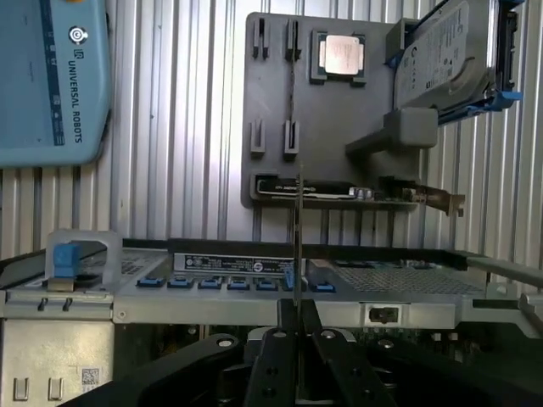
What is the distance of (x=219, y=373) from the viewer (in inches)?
3.76

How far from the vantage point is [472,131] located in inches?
16.00

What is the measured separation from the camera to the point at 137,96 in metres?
0.365

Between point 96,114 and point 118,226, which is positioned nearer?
point 96,114

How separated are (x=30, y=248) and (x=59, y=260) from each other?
0.196m

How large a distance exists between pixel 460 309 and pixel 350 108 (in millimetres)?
238

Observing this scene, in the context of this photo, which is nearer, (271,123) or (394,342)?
(394,342)

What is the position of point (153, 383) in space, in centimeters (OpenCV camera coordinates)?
(-2.8, 4.2, 7.9)

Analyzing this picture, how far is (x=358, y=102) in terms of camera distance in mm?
380

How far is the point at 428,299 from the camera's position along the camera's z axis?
23.4cm

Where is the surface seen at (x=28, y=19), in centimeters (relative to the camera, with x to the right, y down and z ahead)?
(-23.4, -18.2, 31.9)

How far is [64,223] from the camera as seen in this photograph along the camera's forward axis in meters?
0.359

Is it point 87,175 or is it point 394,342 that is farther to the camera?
point 87,175

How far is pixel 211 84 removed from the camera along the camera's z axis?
14.71 inches

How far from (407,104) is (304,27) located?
144 mm

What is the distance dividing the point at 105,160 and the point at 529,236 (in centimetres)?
51.7

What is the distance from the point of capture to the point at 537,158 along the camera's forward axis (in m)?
0.416
